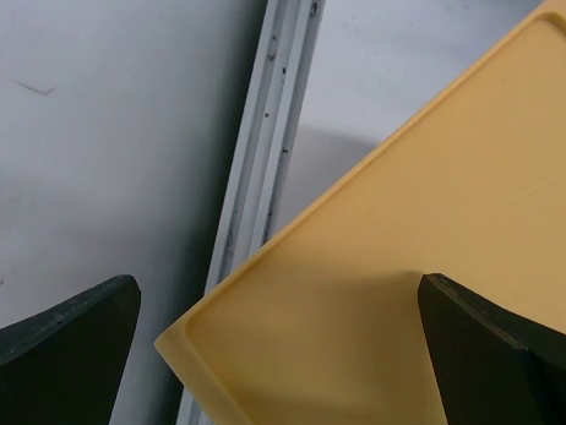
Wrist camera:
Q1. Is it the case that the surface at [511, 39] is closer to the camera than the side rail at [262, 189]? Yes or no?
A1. yes

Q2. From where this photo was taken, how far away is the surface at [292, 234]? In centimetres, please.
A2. 16 centimetres or so.

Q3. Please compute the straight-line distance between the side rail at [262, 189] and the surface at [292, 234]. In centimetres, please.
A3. approx 26 centimetres

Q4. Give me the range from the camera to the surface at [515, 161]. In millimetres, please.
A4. The surface at [515, 161] sits about 152 millimetres away.

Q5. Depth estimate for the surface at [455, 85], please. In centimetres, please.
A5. Looks like 15 centimetres.

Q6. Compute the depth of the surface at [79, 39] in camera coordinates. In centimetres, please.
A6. That's 29 centimetres.

